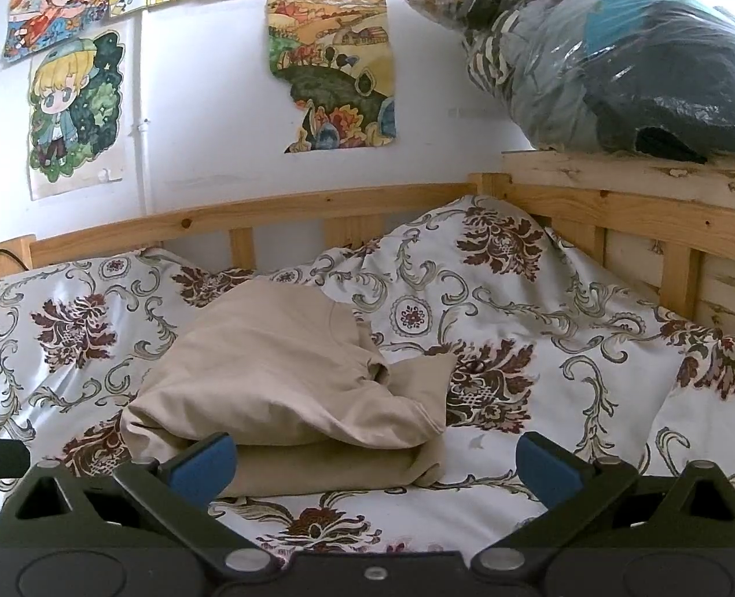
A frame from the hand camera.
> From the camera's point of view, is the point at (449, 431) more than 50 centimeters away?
nope
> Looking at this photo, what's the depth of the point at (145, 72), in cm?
76.4 centimeters
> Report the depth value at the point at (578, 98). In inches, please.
20.3 inches
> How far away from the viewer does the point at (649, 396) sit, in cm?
30.1 centimeters
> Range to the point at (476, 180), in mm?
899 millimeters
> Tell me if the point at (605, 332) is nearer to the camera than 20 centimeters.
nope
